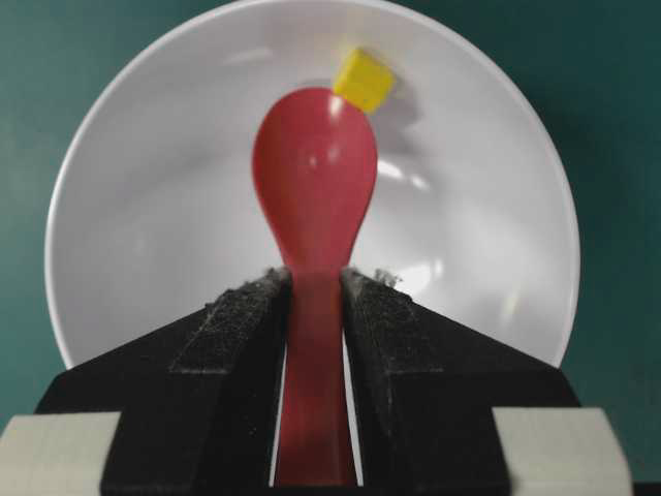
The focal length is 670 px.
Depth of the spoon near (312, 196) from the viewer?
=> ~16.6 cm
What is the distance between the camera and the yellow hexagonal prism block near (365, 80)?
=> ~20.1 cm
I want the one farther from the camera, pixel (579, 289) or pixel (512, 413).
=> Pixel (579, 289)
